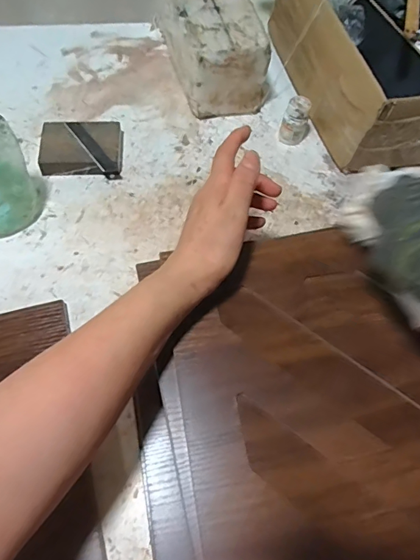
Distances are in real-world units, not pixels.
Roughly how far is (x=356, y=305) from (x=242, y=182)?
0.15 meters

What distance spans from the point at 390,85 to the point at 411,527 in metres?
0.48

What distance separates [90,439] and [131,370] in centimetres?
4.9

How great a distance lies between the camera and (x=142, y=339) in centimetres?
30.1

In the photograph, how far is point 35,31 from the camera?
2.215ft

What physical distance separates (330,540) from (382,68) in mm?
515

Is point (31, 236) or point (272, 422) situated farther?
point (31, 236)

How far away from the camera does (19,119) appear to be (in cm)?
59.6

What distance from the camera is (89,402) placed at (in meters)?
0.27

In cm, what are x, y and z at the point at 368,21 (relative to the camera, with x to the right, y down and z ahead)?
(19.7, -32.2, 54.0)

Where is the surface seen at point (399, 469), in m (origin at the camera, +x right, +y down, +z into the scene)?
(0.140, 0.140, 0.329)

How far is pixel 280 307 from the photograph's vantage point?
382 millimetres

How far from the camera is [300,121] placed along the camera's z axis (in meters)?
0.57

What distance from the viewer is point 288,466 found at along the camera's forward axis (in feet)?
1.07

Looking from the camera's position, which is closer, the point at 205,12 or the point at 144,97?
the point at 205,12

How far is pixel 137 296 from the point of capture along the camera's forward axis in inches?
12.34

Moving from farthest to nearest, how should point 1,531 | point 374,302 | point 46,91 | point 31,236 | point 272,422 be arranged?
point 46,91
point 31,236
point 374,302
point 272,422
point 1,531

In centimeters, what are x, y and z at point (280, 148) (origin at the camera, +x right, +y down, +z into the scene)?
(9.8, -18.2, 60.5)

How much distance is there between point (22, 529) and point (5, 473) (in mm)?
36

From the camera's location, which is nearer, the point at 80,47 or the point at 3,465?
the point at 3,465

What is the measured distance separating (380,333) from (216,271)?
0.15m

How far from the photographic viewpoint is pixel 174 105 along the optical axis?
24.86 inches

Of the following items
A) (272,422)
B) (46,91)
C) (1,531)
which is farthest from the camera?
(46,91)
